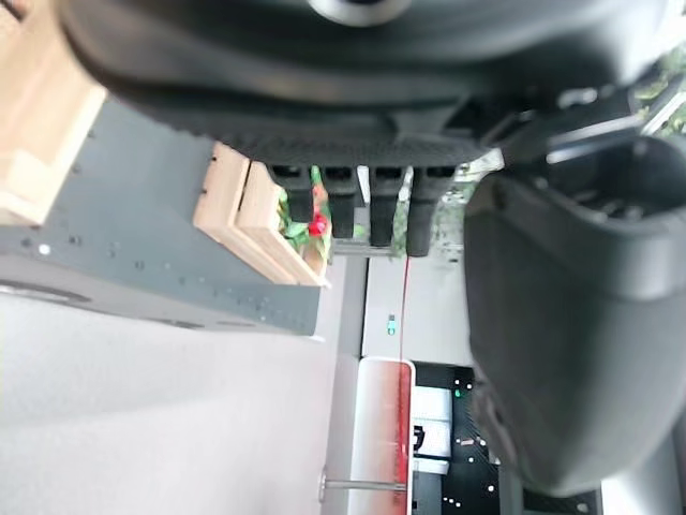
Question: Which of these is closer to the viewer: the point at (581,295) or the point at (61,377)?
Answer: the point at (581,295)

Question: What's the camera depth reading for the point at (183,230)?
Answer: 516 millimetres

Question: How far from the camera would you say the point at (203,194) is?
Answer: 533 millimetres

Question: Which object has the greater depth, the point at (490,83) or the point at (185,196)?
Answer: the point at (185,196)

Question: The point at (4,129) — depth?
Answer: 201 millimetres

